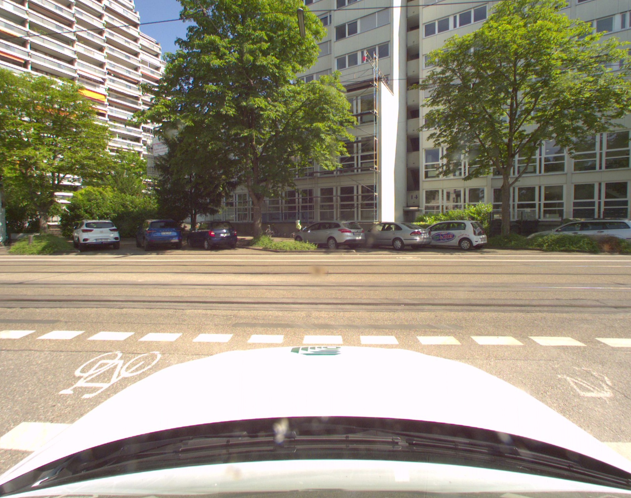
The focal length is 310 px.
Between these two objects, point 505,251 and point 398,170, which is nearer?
point 505,251

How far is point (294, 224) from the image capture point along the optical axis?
2666cm

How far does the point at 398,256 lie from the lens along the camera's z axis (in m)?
13.1

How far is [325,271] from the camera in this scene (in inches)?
349

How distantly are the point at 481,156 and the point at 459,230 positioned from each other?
6376 mm

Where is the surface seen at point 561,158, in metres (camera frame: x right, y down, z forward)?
(21.80, -7.91, 27.00)

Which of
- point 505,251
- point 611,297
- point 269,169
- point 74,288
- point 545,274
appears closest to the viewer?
point 611,297

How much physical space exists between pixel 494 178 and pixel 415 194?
6.66 metres

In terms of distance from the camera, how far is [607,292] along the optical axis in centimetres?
616

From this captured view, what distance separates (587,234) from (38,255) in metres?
26.8

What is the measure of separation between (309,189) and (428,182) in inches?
434

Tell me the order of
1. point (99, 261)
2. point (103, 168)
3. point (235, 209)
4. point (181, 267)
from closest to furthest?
point (181, 267), point (99, 261), point (103, 168), point (235, 209)

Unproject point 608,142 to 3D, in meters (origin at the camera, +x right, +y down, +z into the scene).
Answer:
(25.20, -9.10, 26.16)

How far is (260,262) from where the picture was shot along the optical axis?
11016 mm

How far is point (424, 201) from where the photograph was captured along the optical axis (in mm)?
28210

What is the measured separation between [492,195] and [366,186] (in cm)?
1202

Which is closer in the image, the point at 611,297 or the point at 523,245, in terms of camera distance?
the point at 611,297

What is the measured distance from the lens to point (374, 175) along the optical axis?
23.0 m

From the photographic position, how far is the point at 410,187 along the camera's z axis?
1304 inches

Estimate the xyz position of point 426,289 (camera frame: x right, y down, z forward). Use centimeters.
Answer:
(234, 83, 655)

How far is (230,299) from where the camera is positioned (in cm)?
577

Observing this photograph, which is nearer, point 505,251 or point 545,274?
point 545,274

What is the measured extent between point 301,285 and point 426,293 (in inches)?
106
